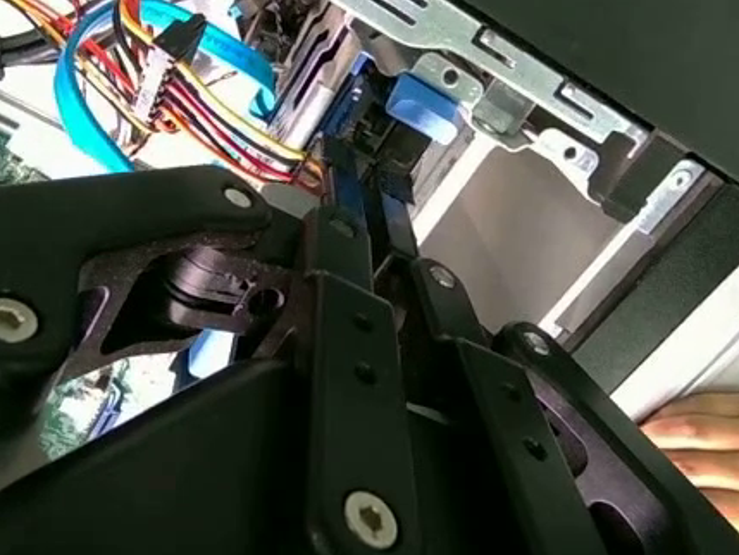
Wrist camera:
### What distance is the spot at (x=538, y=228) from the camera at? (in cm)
Roughly 23.8 centimeters.

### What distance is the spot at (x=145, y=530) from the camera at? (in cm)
Roughly 6.2 centimeters.

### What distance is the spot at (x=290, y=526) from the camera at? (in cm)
Roughly 6.6 centimeters.

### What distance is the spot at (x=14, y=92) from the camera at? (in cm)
Roughly 28.8 centimeters.

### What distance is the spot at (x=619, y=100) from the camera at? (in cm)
Roughly 14.7 centimeters.

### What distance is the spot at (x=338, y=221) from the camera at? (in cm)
Roughly 12.3 centimeters.

